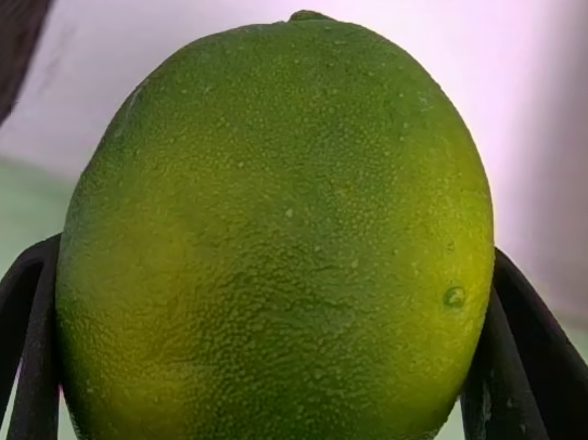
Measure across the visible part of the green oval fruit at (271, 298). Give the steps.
True size ~ 6.0 cm
Edge pixels: (64, 230), (468, 364)
Apparent size = sqrt((468 - 64)**2 + (364 - 230)**2) = 426 px
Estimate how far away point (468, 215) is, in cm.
9.2
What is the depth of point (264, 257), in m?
0.08
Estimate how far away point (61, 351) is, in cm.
10.6
